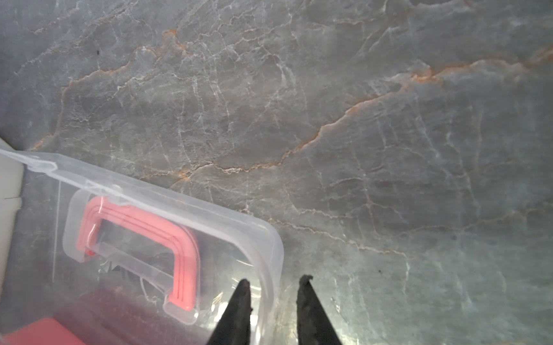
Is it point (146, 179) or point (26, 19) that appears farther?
point (26, 19)

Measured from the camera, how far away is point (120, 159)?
18.3 cm

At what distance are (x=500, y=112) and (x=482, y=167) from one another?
0.95 inches

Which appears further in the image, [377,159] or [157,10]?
[157,10]

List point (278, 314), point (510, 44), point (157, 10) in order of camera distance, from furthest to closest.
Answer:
point (157, 10), point (278, 314), point (510, 44)

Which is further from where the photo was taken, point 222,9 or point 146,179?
point 146,179

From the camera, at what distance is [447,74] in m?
0.107

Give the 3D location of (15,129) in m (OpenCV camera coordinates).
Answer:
(-0.302, -0.046, 0.239)

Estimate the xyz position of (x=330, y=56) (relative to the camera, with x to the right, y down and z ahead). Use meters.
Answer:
(0.030, -0.061, 0.123)

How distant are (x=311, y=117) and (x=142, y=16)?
159 mm

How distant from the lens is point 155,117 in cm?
16.8

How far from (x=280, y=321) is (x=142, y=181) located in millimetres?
145

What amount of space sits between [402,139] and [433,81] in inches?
1.15

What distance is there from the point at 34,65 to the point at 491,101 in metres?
0.384

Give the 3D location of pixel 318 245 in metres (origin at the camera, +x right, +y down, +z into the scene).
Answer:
(0.025, 0.040, 0.130)

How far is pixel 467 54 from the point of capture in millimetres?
104

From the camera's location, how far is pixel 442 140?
0.108m

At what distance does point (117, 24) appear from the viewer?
0.586 ft

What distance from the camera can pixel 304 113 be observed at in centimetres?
12.9

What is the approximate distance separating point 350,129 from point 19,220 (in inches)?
14.63

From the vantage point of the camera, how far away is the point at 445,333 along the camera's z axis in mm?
111

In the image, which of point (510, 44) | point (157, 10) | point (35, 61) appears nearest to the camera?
point (510, 44)

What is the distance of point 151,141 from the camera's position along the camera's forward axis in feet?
0.559
